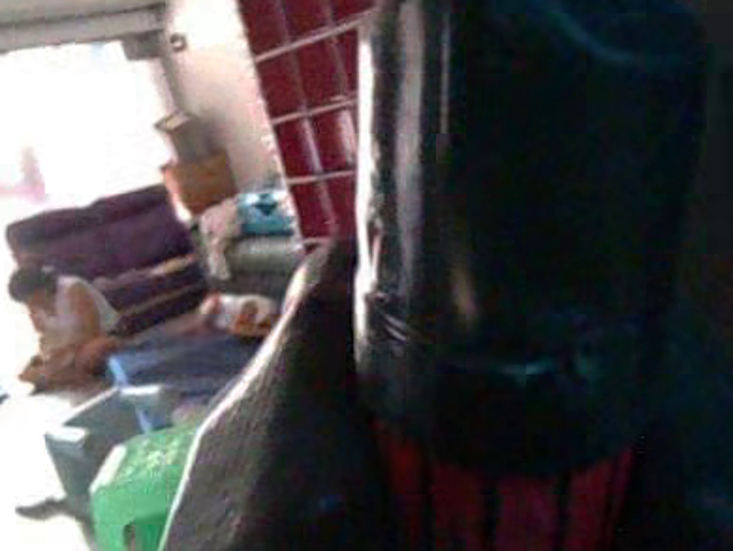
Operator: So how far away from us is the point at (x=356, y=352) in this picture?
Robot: ~7 cm
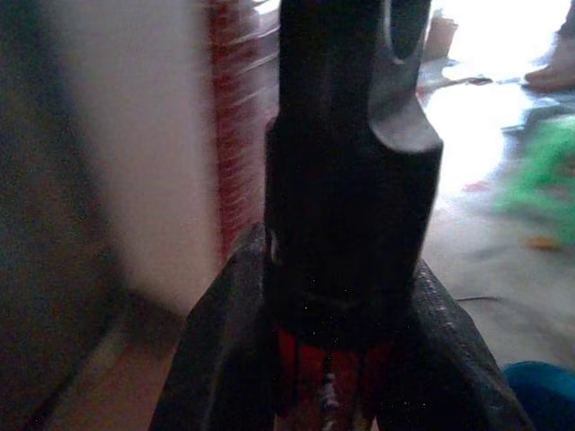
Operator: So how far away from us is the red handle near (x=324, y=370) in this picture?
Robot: ~6 cm
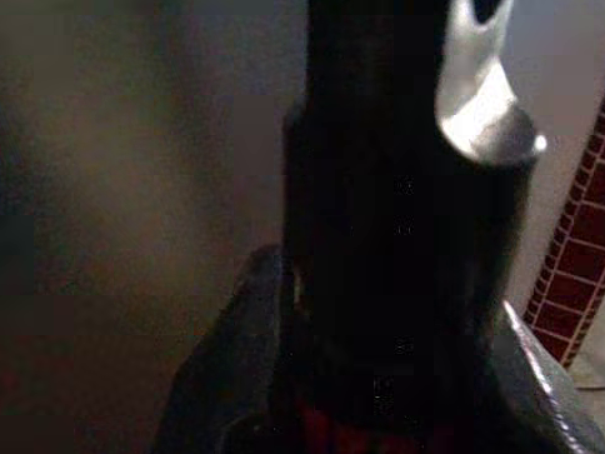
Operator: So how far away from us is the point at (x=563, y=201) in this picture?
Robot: ~53 cm
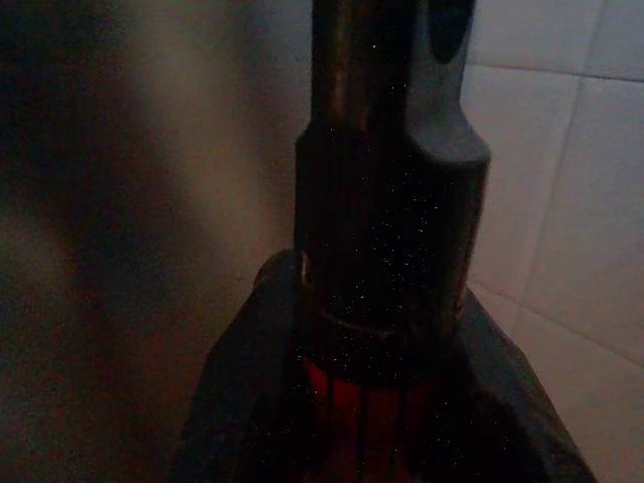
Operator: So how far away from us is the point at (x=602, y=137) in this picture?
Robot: ~30 cm
